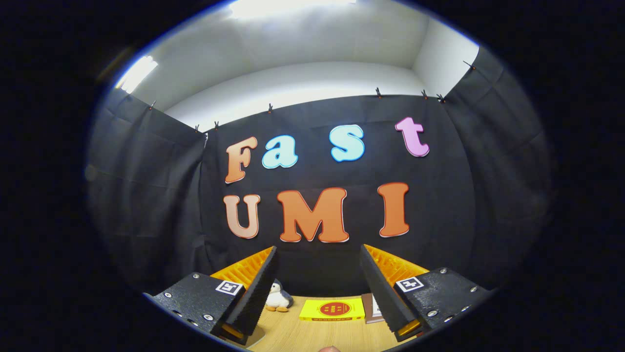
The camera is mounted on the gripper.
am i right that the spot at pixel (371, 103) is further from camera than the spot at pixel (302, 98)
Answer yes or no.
No.
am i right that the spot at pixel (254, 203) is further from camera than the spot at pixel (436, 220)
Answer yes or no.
Yes.
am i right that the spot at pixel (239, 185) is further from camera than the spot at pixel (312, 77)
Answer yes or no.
No.
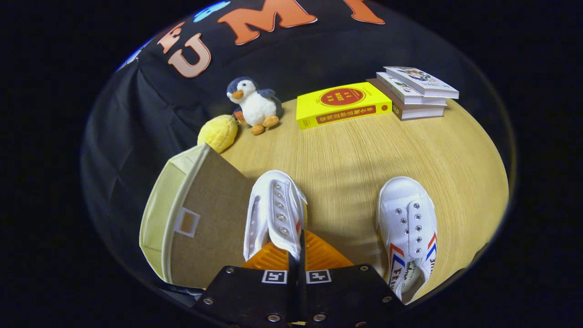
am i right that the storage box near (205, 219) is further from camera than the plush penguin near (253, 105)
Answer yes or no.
No.
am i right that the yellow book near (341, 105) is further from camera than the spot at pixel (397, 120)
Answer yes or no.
Yes.
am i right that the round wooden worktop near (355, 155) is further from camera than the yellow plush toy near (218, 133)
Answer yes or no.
No.
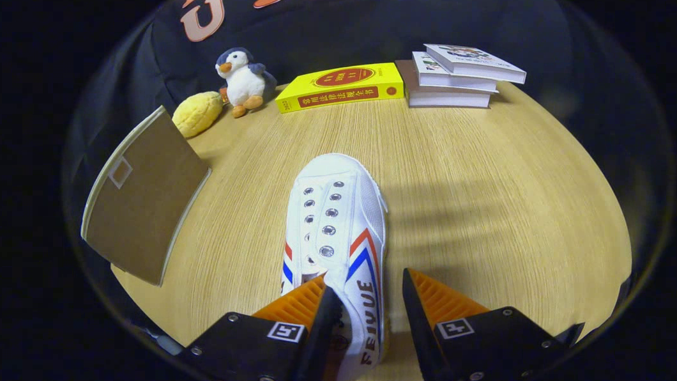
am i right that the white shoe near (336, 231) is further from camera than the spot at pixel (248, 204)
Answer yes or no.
No.
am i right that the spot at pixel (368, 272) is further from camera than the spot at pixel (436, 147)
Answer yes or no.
No.
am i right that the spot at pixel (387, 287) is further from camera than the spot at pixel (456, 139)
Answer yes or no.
No.
